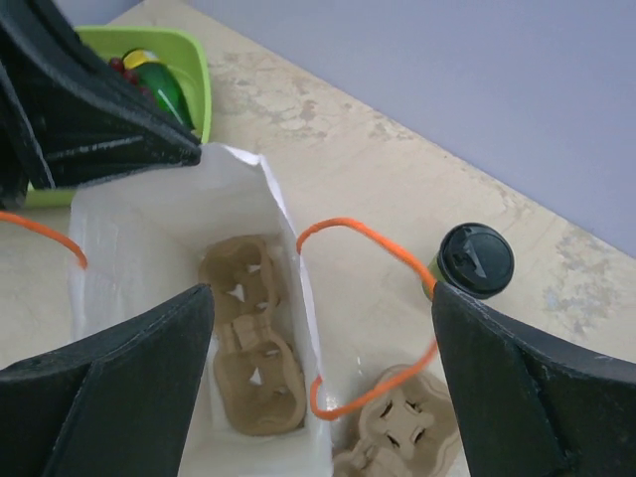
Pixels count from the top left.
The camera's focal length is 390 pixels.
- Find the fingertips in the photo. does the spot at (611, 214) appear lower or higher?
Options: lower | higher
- higher
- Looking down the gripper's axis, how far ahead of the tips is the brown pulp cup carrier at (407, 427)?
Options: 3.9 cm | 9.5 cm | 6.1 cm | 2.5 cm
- 3.9 cm
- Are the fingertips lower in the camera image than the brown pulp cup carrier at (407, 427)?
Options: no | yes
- no
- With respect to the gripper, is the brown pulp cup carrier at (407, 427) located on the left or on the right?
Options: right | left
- right
